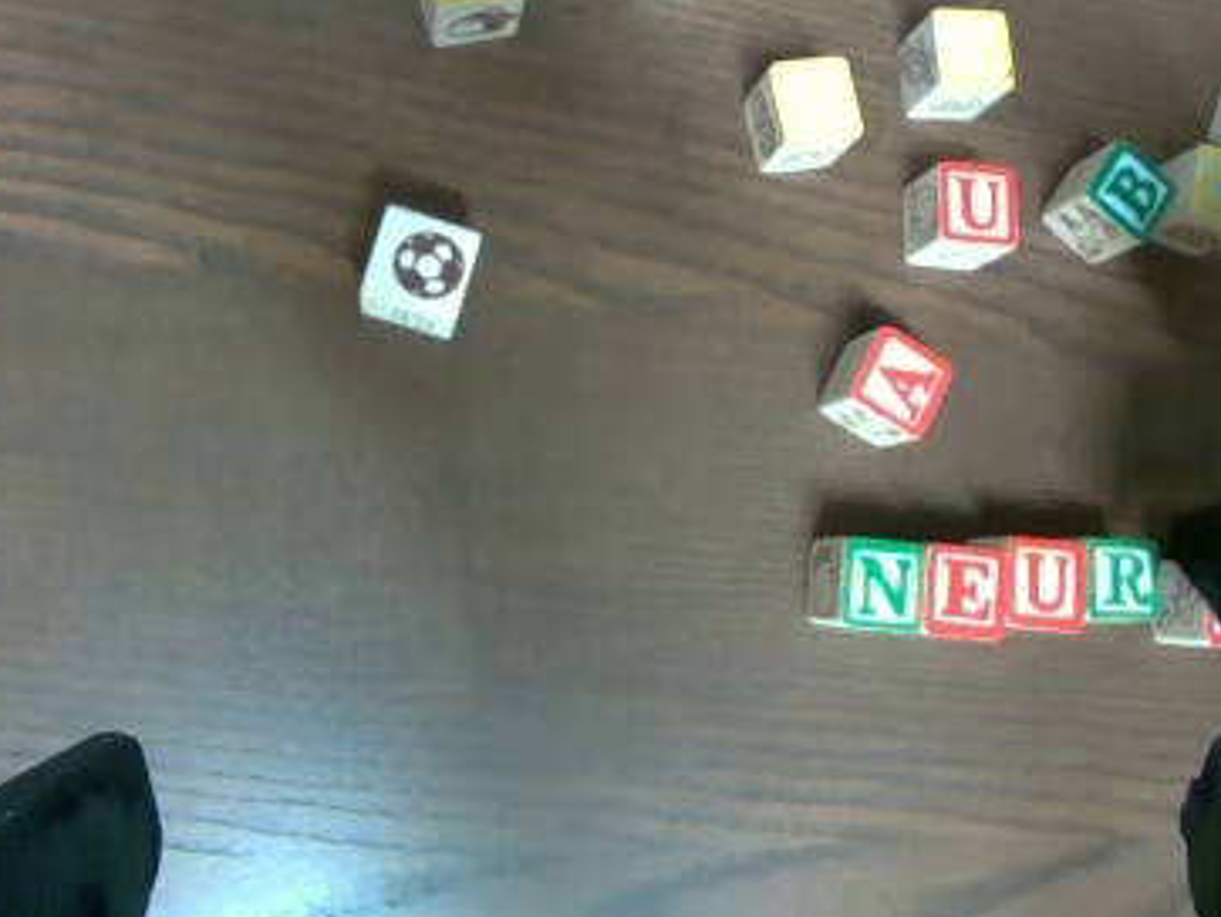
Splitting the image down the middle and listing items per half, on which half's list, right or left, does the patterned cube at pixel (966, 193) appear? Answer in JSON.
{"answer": "right"}
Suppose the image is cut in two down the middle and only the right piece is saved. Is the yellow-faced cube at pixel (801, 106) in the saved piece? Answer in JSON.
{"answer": "yes"}
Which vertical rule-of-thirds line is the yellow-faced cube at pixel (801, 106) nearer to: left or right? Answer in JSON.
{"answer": "right"}
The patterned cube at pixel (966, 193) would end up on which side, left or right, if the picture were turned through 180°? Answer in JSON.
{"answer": "left"}
